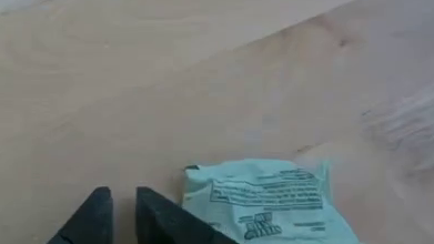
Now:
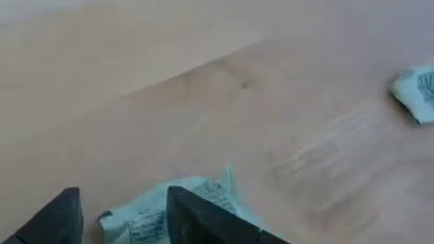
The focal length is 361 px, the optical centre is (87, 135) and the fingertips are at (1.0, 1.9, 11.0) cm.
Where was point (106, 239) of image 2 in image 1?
[187, 188]
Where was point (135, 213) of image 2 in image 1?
[220, 175]
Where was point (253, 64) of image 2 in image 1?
[351, 22]
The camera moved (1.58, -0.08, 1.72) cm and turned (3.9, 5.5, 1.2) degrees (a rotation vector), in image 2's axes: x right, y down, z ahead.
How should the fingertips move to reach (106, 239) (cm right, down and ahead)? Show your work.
Same point in image 1: (187, 188)
Lens distortion: small
Without the rotation = (187, 188) rotated by (-3.9, -5.5, -1.2) degrees = (153, 210)
Parallax in x = 153 − 106 = 47 px
Pixels from centre = 153 − 87 = 66 px
Depth = (focal length × move right − pixels from centre × move ahead) / parallax = (361 × 1.58 − 66 × 1.72) / 47 = (570.38 − 113.52) / 47 = 456.86 / 47 = 9.7 cm
Right of the camera = (x − centre x) × depth / focal length = (106 − 87) × 9.7 / 361 = 0.5 cm
Down from the camera = (y − centre y) × depth / focal length = (239 − 135) × 9.7 / 361 = 2.8 cm
Offset = (right, down, depth) − fingertips = (0.5, 2.8, 9.7) − (1.0, 1.9, 11.0) = (-0.5, 0.9, -1.3) cm
Between the fingers? yes
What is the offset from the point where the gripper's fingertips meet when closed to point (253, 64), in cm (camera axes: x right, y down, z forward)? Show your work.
Same point in image 1: (351, 22)
Lens distortion: too large to triangulate
Depth ≈ 15.9 cm
Right of the camera = (x − centre x) × depth / focal length = (253 − 87) × 15.9 / 361 = 7.3 cm
Down from the camera = (y − centre y) × depth / focal length = (64 − 135) × 15.9 / 361 = -3.1 cm
Offset = (right, down, depth) − fingertips = (7.3, -3.1, 15.9) − (1.0, 1.9, 11.0) = (6.3, -5.0, 4.9) cm
Between the fingers? no
